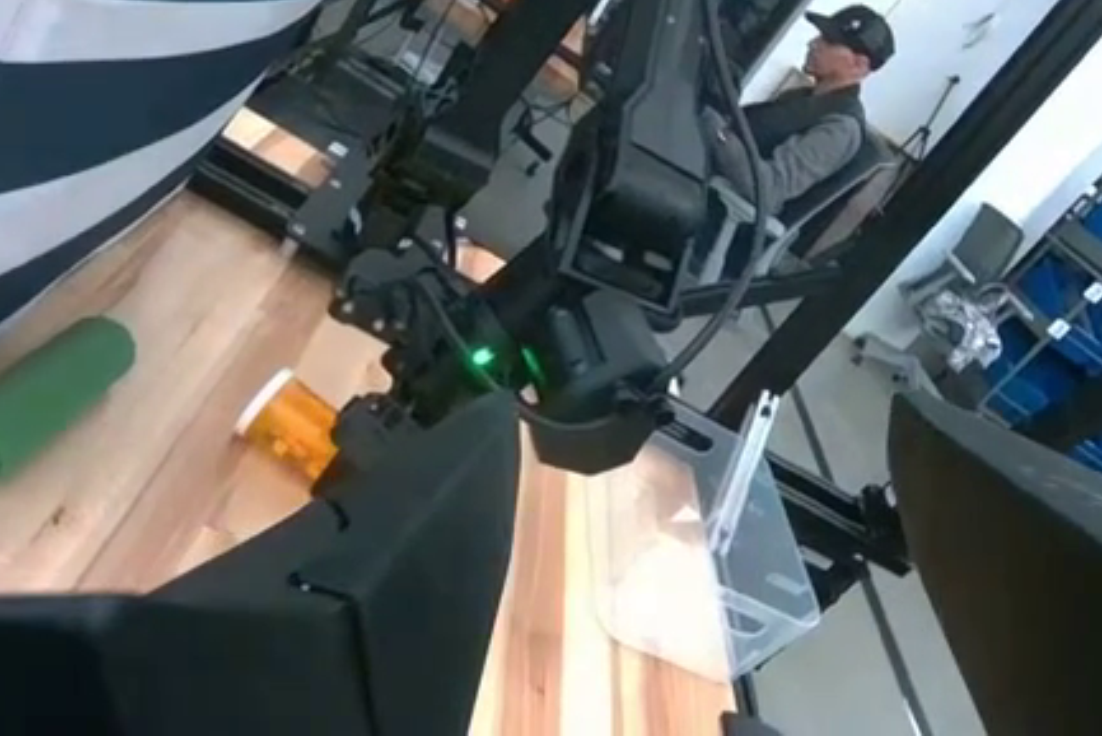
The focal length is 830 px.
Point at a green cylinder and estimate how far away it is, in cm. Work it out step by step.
Position in the image: (6, 421)
Edges: (8, 369), (57, 434)
Size in pixels = √((57 − 8)² + (434 − 369)²) = 81 px
True size ≈ 3.9 cm
Distance from the camera = focal length × true size ÷ size in pixels = 830 × 3.9 ÷ 81 = 40.0 cm
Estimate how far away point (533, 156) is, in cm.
382.0
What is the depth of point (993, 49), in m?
4.76
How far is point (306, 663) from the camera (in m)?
0.05
